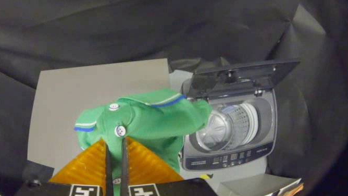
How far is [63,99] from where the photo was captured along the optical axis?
34.0 cm

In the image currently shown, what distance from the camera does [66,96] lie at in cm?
34.3

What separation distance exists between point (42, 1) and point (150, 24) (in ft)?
1.574

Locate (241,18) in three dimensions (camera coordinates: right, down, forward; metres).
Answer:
(0.417, -0.457, 0.782)

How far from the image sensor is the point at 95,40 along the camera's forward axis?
70.7 centimetres

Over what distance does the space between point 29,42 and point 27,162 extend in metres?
1.014

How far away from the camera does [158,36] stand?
2.675 ft

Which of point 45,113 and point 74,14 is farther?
point 74,14

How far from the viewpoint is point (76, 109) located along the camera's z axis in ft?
1.103

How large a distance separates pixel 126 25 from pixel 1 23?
59.0 centimetres

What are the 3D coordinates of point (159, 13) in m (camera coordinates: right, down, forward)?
(-0.039, -0.403, 0.629)

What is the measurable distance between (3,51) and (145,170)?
1014 mm

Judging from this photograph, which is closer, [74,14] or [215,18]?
[74,14]

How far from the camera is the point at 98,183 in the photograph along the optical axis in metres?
0.074

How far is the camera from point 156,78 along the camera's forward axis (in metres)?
0.366

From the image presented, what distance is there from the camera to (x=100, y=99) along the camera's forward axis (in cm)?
34.6

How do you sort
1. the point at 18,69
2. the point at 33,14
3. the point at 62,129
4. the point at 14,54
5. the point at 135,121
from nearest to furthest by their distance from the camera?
the point at 135,121
the point at 62,129
the point at 33,14
the point at 14,54
the point at 18,69
